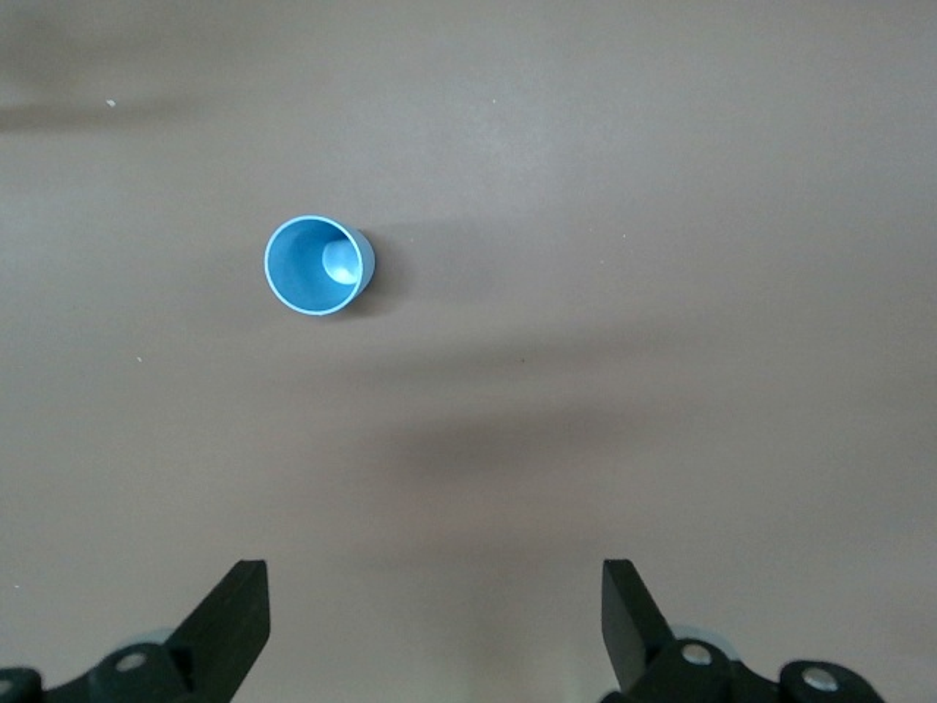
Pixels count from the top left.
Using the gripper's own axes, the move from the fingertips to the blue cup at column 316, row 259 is five inches to the left, five inches up and fifteen inches forward.
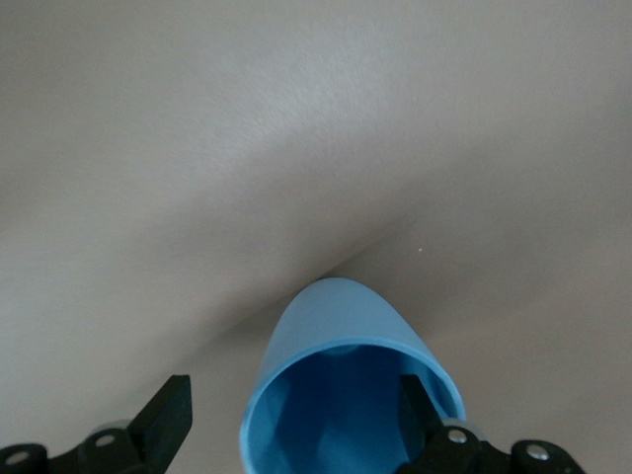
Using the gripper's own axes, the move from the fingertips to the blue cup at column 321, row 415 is zero inches to the right, two inches down and two inches forward.
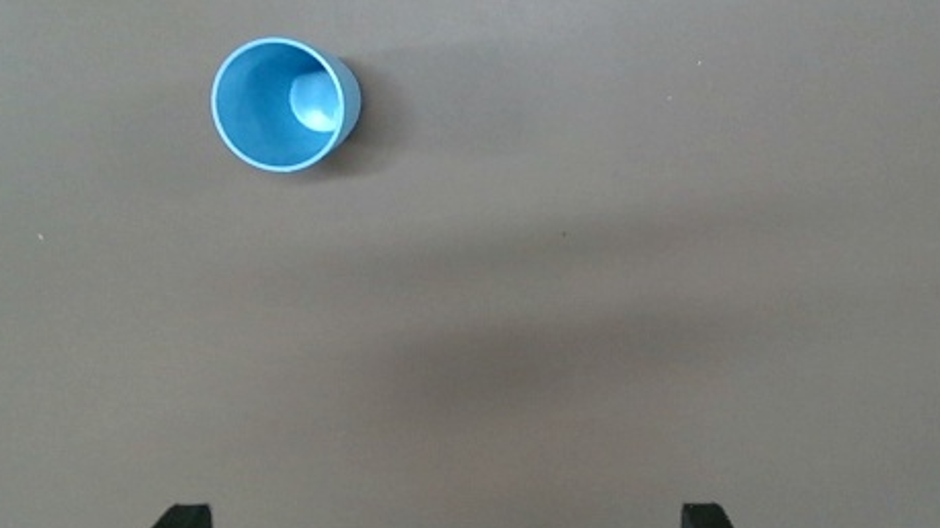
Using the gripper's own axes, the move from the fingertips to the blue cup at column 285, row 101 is five inches to the left, four inches up and sixteen inches forward.
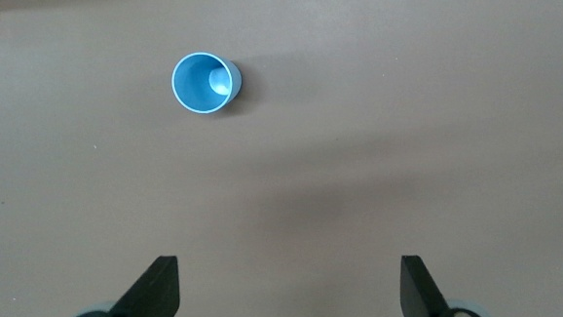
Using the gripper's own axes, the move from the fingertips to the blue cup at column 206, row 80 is six inches to the left, three inches up and sixteen inches forward.
